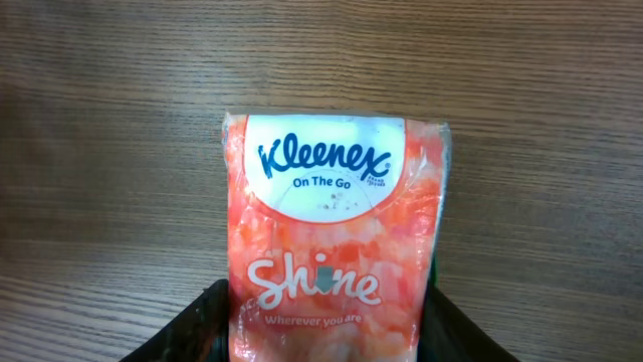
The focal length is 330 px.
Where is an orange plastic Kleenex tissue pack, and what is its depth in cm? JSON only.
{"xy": [338, 176], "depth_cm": 7.0}
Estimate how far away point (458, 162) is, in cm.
17.9
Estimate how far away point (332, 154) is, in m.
0.070
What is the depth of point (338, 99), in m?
0.182
